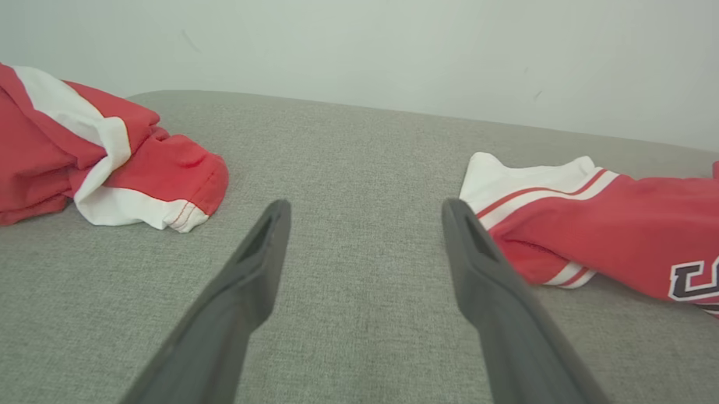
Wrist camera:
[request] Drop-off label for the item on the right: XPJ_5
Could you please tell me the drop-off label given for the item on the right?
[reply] The drop-off label for the item on the right is XPJ_5.
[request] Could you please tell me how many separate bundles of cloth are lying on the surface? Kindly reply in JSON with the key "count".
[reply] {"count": 2}
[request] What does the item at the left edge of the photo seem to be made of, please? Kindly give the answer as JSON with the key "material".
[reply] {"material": "fabric"}
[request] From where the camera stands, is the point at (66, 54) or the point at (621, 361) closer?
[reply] point at (621, 361)
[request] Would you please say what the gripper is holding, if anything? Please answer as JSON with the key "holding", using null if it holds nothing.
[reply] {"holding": null}
